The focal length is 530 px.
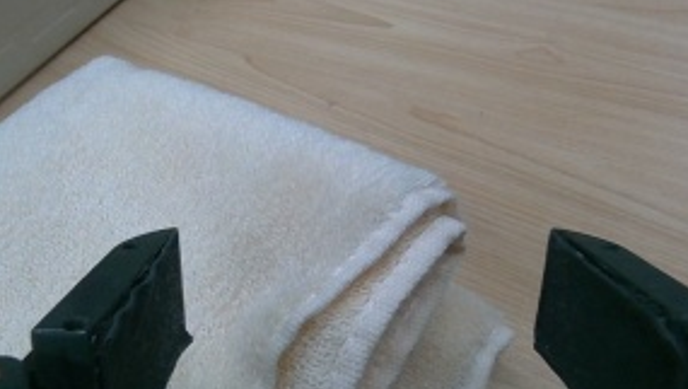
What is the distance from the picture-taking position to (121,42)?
0.277 meters

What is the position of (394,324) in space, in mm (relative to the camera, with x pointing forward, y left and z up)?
(116, -11, -29)

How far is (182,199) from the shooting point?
0.134 metres

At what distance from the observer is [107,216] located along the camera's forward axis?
134 mm

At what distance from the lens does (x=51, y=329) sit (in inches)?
2.40

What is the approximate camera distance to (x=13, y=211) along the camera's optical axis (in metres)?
0.135

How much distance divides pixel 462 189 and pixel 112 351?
0.511 ft

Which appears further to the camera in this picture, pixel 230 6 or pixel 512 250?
pixel 230 6

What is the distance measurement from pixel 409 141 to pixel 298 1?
0.121m

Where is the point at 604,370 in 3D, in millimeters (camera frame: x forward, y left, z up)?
(80, -39, -27)

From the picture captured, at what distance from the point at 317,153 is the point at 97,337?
3.01 inches

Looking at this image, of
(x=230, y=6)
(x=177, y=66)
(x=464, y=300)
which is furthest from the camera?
(x=230, y=6)

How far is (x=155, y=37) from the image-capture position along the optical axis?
278mm

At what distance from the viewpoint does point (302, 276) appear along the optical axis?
114mm

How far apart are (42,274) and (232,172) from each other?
0.178ft

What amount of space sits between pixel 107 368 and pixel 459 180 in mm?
160

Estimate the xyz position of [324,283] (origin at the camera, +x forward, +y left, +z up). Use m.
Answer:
(0.111, 0.004, -0.019)

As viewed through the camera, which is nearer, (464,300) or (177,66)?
(464,300)

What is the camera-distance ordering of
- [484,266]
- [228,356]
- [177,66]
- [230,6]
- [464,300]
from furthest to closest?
[230,6]
[177,66]
[484,266]
[464,300]
[228,356]

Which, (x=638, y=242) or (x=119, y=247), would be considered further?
(x=638, y=242)

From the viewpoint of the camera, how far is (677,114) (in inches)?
8.57

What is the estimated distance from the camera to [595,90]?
9.03 inches

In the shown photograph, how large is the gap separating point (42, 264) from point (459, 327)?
108 mm
